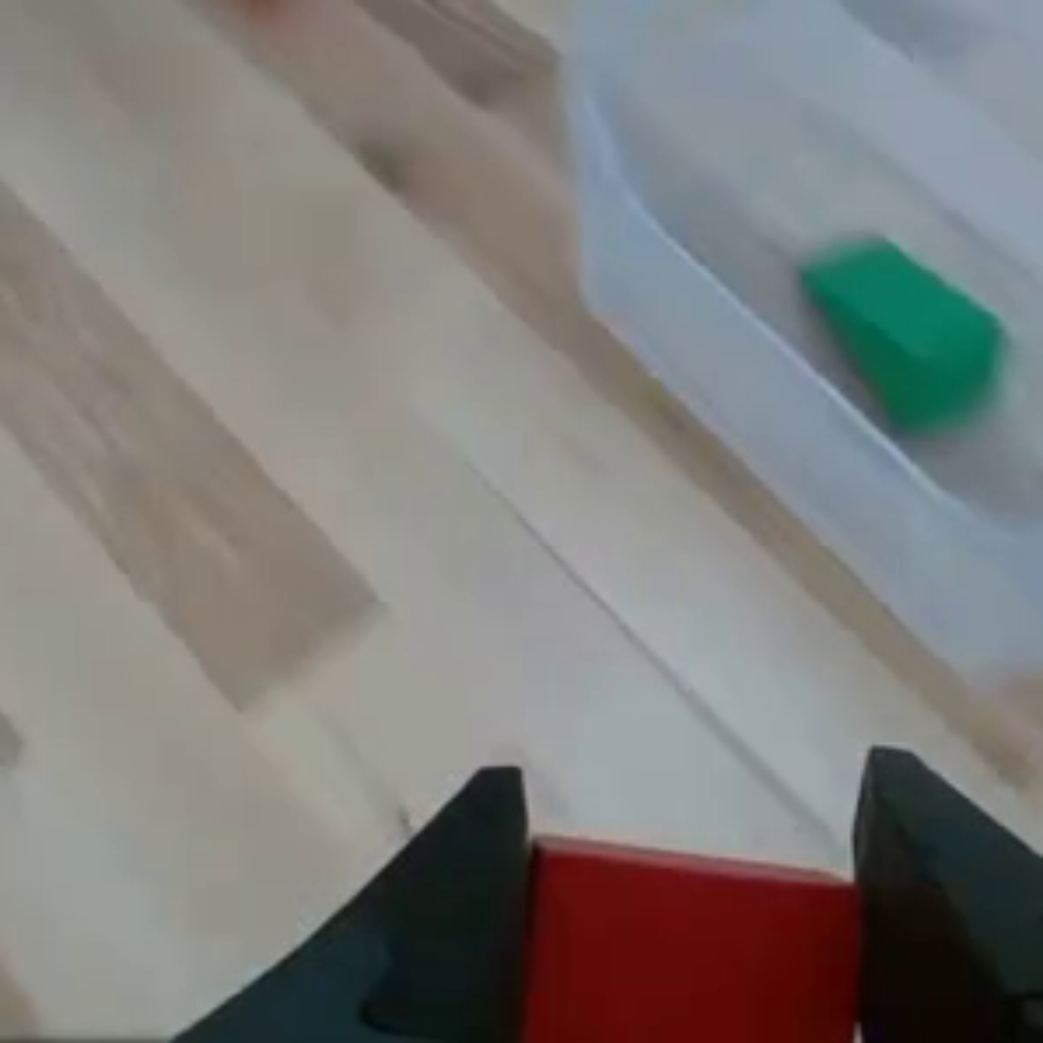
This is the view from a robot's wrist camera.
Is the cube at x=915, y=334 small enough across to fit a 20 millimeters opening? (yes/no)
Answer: no
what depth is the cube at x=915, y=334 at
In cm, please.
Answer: 30.5 centimeters
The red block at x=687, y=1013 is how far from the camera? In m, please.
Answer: 0.089 meters
